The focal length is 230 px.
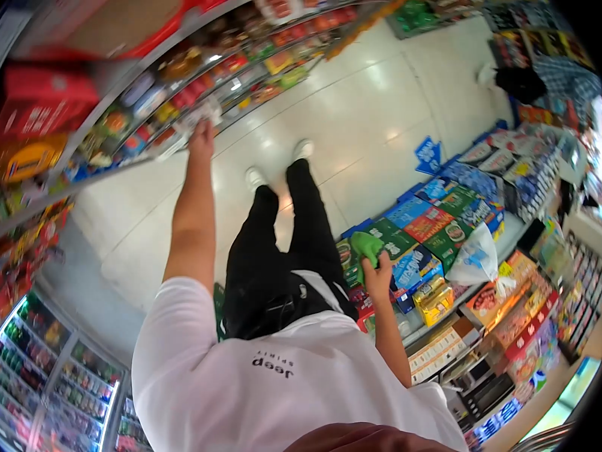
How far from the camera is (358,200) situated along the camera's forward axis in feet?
4.952

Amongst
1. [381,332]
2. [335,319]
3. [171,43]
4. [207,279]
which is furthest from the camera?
[381,332]

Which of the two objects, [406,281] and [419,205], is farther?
[419,205]

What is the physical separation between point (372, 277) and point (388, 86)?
1.269 m

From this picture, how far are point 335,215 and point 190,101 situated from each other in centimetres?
122.9

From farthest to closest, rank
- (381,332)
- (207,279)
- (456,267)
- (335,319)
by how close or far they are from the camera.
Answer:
(456,267) > (381,332) > (335,319) > (207,279)

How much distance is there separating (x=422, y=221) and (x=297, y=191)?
2.574ft

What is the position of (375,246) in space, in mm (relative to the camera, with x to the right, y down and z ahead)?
(174, 46, 523)

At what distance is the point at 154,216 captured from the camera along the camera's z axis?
1274 millimetres

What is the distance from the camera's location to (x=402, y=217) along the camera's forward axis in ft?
4.444

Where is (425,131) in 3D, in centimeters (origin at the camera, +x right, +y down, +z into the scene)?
(91.3, -67.3, 139.2)

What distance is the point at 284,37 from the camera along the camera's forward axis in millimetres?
409

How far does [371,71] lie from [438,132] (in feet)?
2.241

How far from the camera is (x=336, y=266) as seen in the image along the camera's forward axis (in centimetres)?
71.2

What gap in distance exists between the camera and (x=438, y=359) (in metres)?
0.783

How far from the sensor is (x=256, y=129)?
122.3 centimetres

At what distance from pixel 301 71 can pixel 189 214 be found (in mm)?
1001

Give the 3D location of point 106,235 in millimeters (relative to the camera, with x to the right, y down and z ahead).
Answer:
(-1236, 58, 1092)

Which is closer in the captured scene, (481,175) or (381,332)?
(381,332)

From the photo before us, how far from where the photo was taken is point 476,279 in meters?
0.885

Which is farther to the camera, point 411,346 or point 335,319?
point 411,346

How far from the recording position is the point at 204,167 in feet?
1.513

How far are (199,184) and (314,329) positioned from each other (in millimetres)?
349
